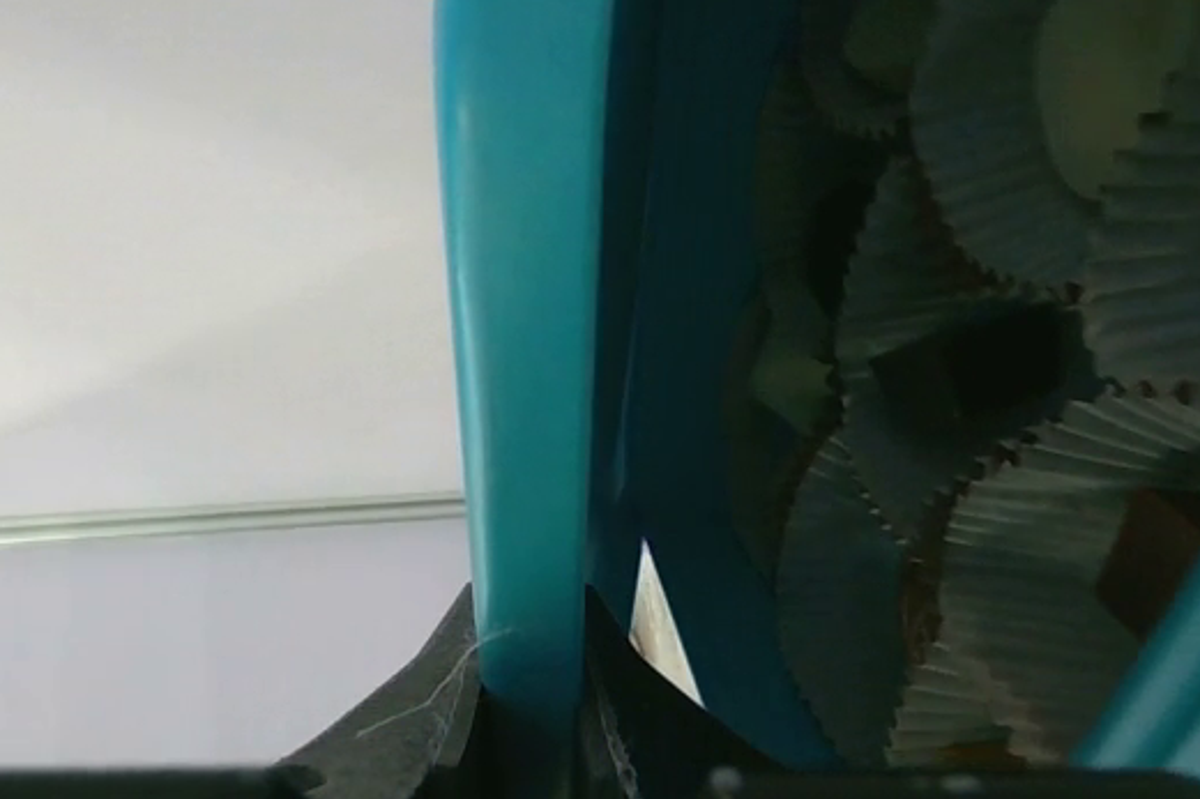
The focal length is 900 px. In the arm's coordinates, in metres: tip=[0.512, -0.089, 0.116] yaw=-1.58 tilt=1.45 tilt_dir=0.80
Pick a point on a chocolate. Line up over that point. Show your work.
Chocolate: at (1164, 530)
Going straight down, the gripper lands at: (967, 577)
Offset right in the picture ≈ 0.037 m
Offset up in the picture ≈ 0.014 m
Picture right, in the arm's axes = (cos(yaw), sin(yaw)) = (cos(-1.58), sin(-1.58)) = (-0.009, -1.000)
Picture up, in the arm's axes = (-sin(yaw), cos(yaw)) = (1.000, -0.009)
Move = offset right × picture right + offset up × picture up = 0.037 × (-0.009, -1.000) + 0.014 × (1.000, -0.009) = (0.014, -0.037) m
New position = tip + move = (0.512, -0.089) + (0.014, -0.037) = (0.526, -0.126) m
Length of the move = √(0.014² + (-0.037)²) = 0.040 m
Lined up before the move (within 0.02 m)? 0.040 ≥ 0.02, so no
